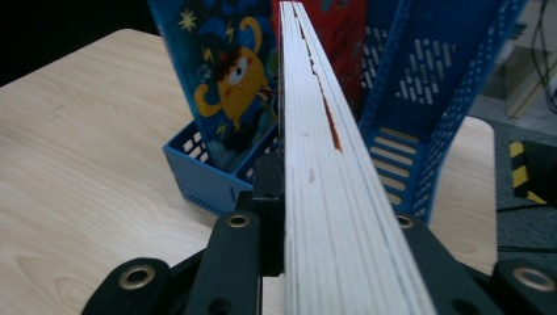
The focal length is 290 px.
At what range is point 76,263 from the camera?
297 millimetres

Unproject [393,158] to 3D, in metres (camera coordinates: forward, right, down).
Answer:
(0.391, 0.159, 0.001)

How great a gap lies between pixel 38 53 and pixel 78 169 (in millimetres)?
1402

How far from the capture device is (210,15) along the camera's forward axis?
0.254m

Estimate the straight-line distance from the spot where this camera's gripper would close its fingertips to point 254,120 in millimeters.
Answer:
254

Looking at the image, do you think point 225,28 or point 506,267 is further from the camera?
point 225,28

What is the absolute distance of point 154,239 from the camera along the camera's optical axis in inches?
12.41

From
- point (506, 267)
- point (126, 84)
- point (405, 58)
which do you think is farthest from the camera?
point (126, 84)

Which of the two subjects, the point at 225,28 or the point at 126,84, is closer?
the point at 225,28

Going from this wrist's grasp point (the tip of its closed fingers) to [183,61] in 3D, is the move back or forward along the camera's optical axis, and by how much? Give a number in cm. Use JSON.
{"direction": "forward", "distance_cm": 13.1}

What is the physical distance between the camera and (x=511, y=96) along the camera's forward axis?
1.454 meters

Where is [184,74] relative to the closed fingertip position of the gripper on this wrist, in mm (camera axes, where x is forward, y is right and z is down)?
(136, -90, -79)

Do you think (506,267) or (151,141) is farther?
(151,141)

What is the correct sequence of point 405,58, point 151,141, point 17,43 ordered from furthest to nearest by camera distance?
point 17,43, point 151,141, point 405,58

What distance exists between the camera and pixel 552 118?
4.571 feet

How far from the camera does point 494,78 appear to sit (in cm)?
165.0

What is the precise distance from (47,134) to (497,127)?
1.687 m

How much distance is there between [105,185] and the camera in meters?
0.365

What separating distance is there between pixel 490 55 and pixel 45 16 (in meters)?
1.770

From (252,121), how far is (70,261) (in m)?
0.250

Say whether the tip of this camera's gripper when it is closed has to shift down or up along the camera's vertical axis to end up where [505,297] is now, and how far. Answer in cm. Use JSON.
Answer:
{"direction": "down", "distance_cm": 2.3}

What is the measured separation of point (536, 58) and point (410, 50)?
131.1cm

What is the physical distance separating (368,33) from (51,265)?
45.1cm

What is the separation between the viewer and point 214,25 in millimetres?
261

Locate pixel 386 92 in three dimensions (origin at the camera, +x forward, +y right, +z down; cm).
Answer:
(40.5, 15.6, -9.3)

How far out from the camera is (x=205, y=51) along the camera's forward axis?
261 mm

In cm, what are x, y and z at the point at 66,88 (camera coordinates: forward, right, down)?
(51.3, -38.3, -12.5)
